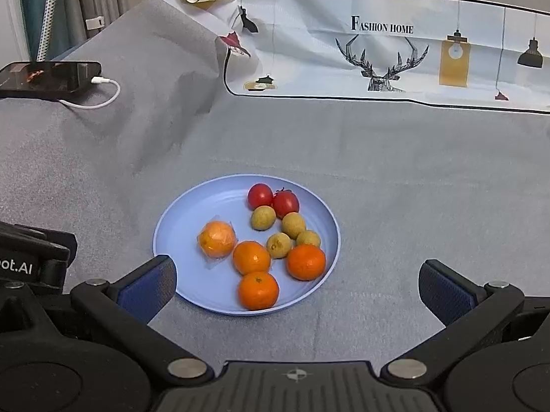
Which is nearer to bumping into the bottom border of the picture: the small orange near (258,289) or the yellow-green fruit near (264,217)? The small orange
If you stuck a marker halfway between the small orange near (258,289) and the black phone near (45,80), which side of the marker would the small orange near (258,289) be on, left or right? Right
Suppose two grippers wait at opposite side edges of the image. Which one, right or left, has the longer reach to the black phone near (45,80)? Right
If someone subtracted the length of the blue plate near (208,287) from the length of the small orange near (258,289) and got a negative number, did they make an error? No
Turn the image a quarter turn counterclockwise. Which of the small orange near (258,289) or the black phone near (45,80) would then be further right? The small orange
